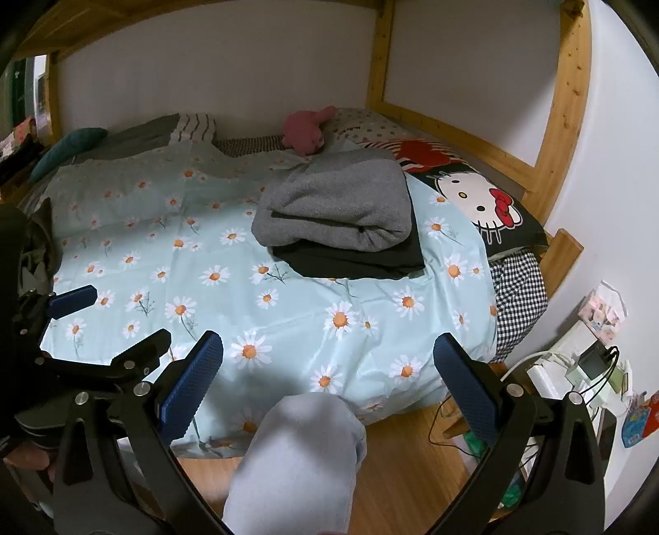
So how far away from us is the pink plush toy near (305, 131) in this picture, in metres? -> 0.917 m
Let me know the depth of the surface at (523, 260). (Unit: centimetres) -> 50.9 cm
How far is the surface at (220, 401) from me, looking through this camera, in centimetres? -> 31.8 cm
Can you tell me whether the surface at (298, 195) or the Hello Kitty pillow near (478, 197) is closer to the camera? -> the surface at (298, 195)
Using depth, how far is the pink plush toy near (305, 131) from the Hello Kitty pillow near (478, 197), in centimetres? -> 71.7 cm
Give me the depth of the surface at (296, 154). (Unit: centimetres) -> 96.3 cm
